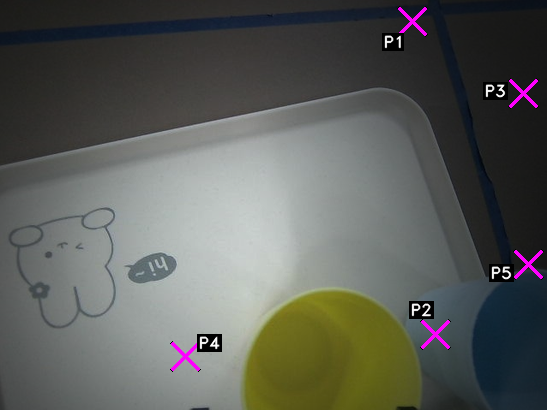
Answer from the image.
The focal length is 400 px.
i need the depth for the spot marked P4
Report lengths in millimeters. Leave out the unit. 234
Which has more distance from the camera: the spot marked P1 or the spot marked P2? spot marked P1
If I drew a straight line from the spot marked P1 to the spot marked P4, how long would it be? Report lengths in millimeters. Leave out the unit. 292
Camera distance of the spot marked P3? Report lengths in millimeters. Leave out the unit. 313
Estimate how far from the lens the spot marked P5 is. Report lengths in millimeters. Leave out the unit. 283
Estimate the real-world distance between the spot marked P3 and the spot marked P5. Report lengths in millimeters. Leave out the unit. 134
